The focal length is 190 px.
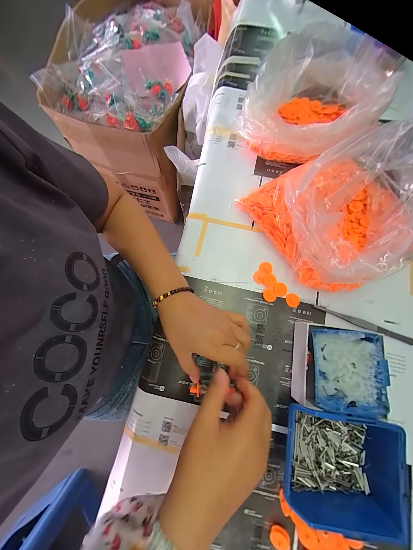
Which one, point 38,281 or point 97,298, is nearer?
point 38,281

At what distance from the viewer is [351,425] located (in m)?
0.261

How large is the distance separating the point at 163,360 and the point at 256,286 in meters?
0.186

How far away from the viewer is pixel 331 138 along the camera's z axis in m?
0.298

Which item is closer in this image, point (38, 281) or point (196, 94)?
point (38, 281)

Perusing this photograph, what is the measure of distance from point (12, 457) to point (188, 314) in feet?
0.569

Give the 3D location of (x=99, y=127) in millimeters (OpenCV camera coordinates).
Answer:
(-326, -448, 584)

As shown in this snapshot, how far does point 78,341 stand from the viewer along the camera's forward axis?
7.14 inches

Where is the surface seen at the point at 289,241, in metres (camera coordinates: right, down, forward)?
(0.131, -0.052, 0.302)

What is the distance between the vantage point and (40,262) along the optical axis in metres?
0.156

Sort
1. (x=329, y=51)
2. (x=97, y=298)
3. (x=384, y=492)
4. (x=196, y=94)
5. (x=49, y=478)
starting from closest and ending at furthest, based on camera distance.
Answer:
1. (x=97, y=298)
2. (x=384, y=492)
3. (x=329, y=51)
4. (x=196, y=94)
5. (x=49, y=478)

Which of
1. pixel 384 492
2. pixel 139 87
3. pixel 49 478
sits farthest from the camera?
pixel 49 478

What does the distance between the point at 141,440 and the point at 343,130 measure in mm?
541

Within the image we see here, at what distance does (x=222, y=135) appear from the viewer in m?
0.377

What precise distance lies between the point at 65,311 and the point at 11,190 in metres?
0.105

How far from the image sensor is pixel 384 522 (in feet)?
0.699

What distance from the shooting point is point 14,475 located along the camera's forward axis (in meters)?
0.138

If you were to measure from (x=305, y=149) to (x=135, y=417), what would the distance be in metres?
0.491

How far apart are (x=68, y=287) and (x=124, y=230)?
0.146 m

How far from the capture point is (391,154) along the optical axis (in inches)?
11.46

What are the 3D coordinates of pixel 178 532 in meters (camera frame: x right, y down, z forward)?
(-0.021, 0.197, 0.147)

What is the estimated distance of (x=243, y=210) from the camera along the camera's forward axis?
1.102ft

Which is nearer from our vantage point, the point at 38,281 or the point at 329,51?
the point at 38,281
